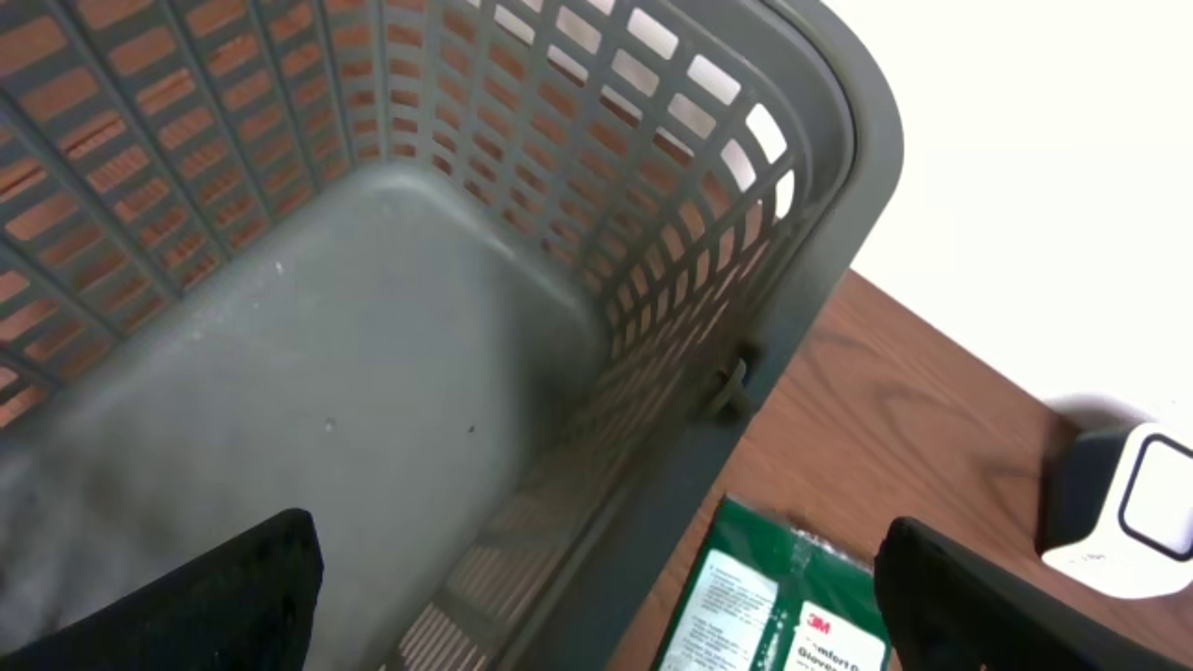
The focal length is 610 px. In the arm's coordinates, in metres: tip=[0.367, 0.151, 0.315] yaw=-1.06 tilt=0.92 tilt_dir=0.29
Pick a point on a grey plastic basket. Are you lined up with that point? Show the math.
Grey plastic basket: at (541, 178)
Going straight down, the gripper lands at: (457, 594)
Offset right in the image ≈ 0.021 m
Offset up in the image ≈ 0.246 m
Image right, in the arm's axes = (cos(yaw), sin(yaw)) = (cos(-1.06), sin(-1.06)) = (0.489, -0.872)
Image up, in the arm's axes = (-sin(yaw), cos(yaw)) = (0.872, 0.489)
Move = offset right × image right + offset up × image up = 0.021 × (0.489, -0.872) + 0.246 × (0.872, 0.489) = (0.225, 0.102) m
New position = tip + move = (0.367, 0.151) + (0.225, 0.102) = (0.592, 0.253) m
Length of the move = √(0.225² + 0.102²) = 0.247 m
Lined up (within 0.02 m)? 0.247 ≥ 0.02, so no
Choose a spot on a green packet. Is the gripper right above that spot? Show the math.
Green packet: at (776, 614)
Going straight down, the gripper lands at: (457, 594)
Offset right in the image ≈ 0.208 m
Offset up in the image ≈ -0.010 m
Image right, in the arm's axes = (cos(yaw), sin(yaw)) = (cos(-1.06), sin(-1.06)) = (0.489, -0.872)
Image up, in the arm's axes = (-sin(yaw), cos(yaw)) = (0.872, 0.489)
Move = offset right × image right + offset up × image up = 0.208 × (0.489, -0.872) + (-0.010) × (0.872, 0.489) = (0.093, -0.186) m
New position = tip + move = (0.367, 0.151) + (0.093, -0.186) = (0.460, -0.035) m
Length of the move = √(0.093² + (-0.186)²) = 0.208 m
Lined up (within 0.02 m)? 0.208 ≥ 0.02, so no
